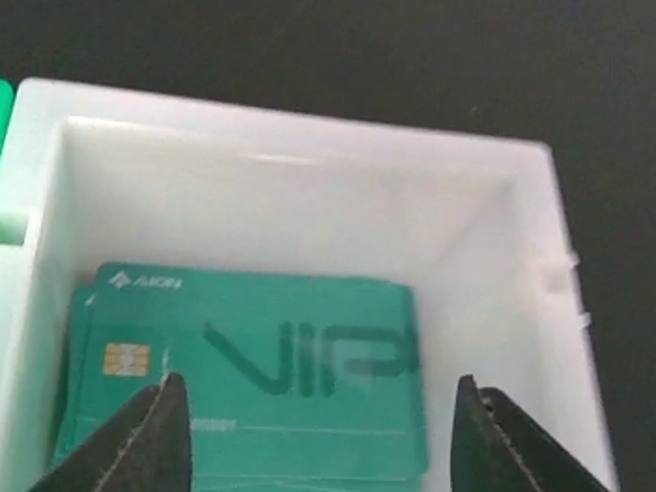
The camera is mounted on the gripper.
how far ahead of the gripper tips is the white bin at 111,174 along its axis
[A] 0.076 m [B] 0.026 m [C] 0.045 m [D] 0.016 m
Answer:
A
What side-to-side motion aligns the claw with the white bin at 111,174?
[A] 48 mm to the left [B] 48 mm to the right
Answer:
A
